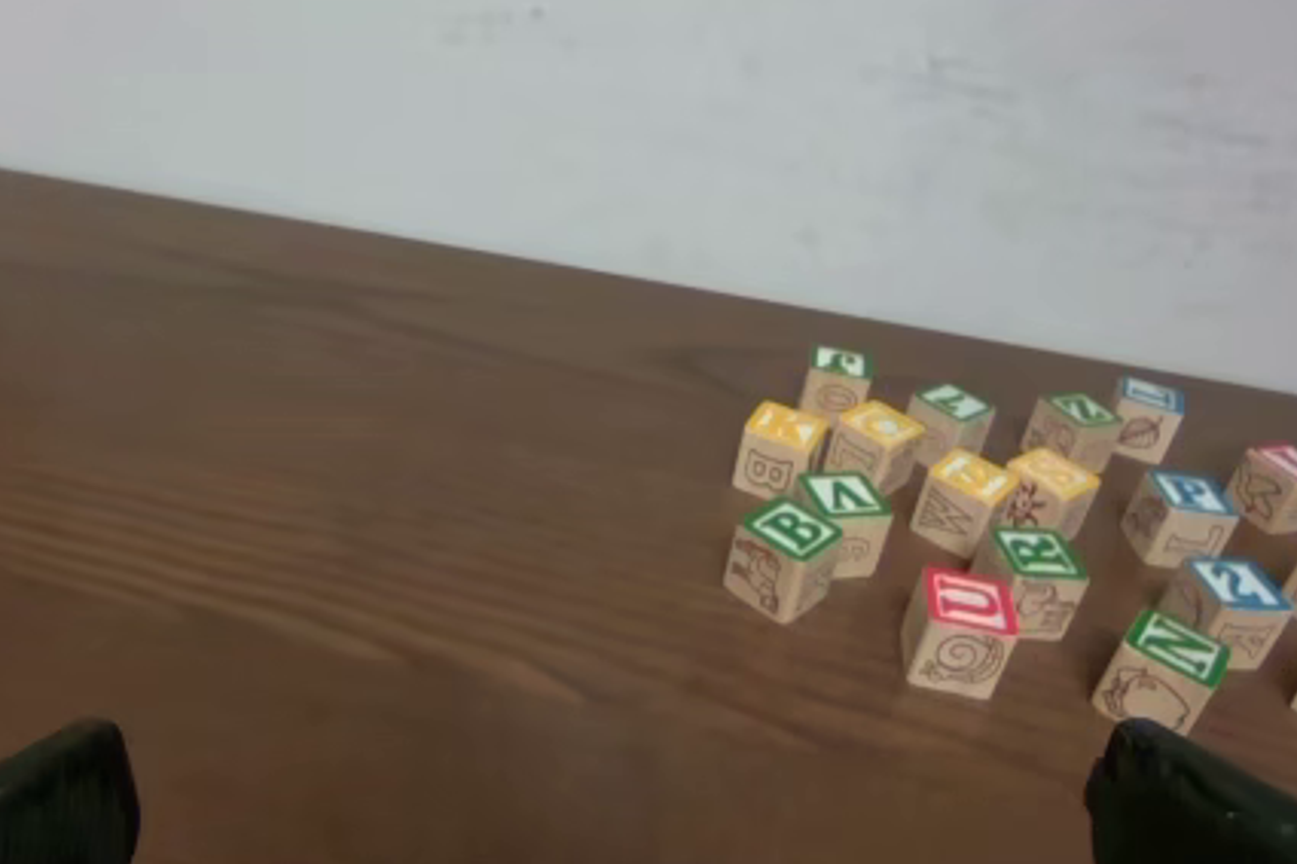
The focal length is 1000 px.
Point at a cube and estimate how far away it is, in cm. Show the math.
Location: (959, 621)
Endpoints: (947, 692), (971, 579)
Apparent size = √((971 − 947)² + (692 − 579)²) = 116 px
True size ≈ 4.0 cm
Distance from the camera = focal length × true size ÷ apparent size = 1000 × 4.0 ÷ 116 = 34.5 cm
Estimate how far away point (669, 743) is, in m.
0.311
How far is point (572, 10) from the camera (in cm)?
55.7
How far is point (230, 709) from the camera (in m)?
0.302
